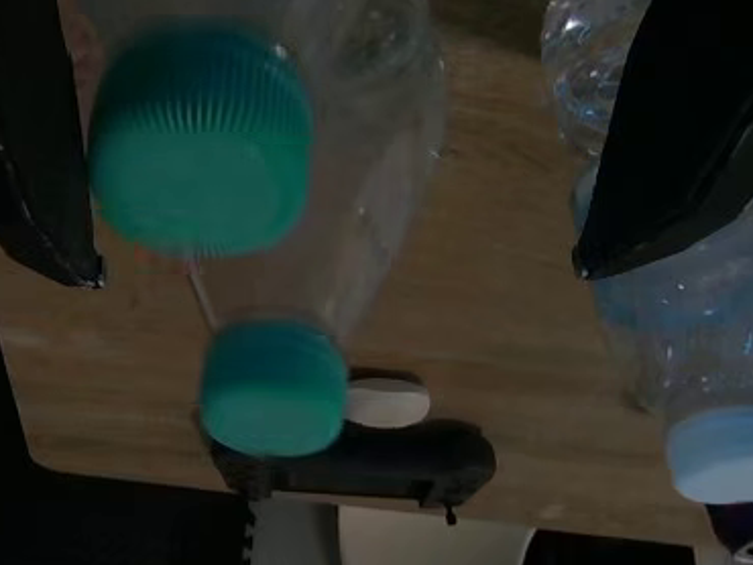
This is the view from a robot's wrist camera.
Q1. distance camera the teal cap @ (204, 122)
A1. 0.092 m

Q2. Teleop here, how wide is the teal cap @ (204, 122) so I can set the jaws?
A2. 0.027 m

